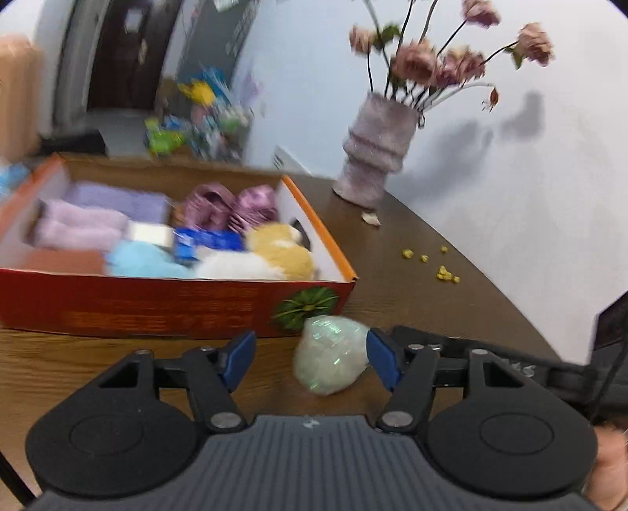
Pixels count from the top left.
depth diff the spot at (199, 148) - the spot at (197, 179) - 1677 mm
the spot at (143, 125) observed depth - 2931 mm
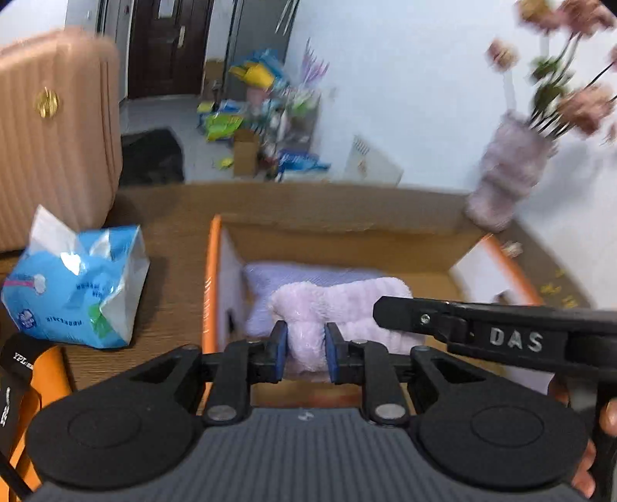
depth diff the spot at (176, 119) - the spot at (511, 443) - 2657 mm
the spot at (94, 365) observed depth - 177 mm
